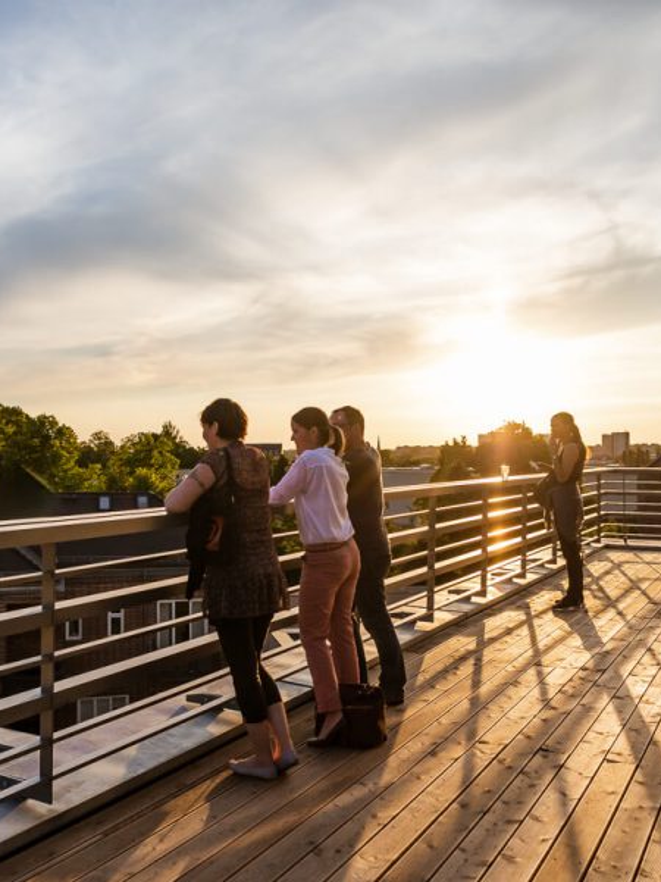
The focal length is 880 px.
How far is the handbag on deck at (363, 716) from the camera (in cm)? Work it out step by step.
Edge pixels: (363, 683), (363, 749)
Actual span ≈ 32.4 cm
Span in the image = 749 - 683 = 66 px
Distance from the camera = focal length × actual span / span in the image = 880 × 32.4 / 66 = 432.0 cm
